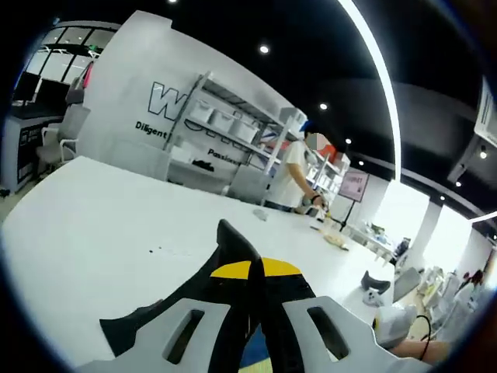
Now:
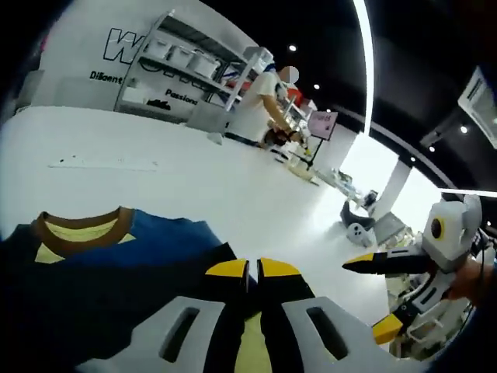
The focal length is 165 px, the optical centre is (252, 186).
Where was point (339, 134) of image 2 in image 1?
[372, 184]
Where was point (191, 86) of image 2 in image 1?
[232, 147]
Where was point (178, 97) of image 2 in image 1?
[220, 157]
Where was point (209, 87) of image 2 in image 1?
[249, 149]
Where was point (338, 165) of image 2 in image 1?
[372, 217]
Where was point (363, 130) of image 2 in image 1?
[394, 178]
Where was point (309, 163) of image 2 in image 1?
[342, 224]
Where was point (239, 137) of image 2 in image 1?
[278, 205]
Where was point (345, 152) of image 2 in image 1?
[378, 203]
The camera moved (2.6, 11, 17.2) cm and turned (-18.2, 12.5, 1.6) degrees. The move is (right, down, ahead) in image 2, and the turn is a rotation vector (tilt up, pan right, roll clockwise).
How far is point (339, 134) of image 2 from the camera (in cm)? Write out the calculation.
In image 1: (372, 184)
Lens distortion: too large to triangulate
Estimated depth ≈ 520.6 cm
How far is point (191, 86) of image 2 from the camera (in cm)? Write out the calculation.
In image 1: (232, 147)
Lens distortion: too large to triangulate
Estimated depth ≈ 220.0 cm
